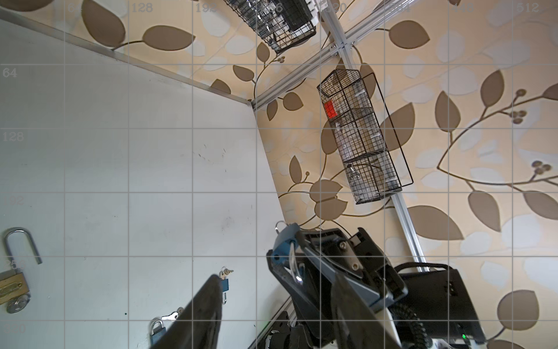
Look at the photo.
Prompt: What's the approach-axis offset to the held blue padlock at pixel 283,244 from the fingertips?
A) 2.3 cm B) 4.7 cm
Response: B

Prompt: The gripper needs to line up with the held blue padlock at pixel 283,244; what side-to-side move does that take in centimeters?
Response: Right by 0.5 cm.

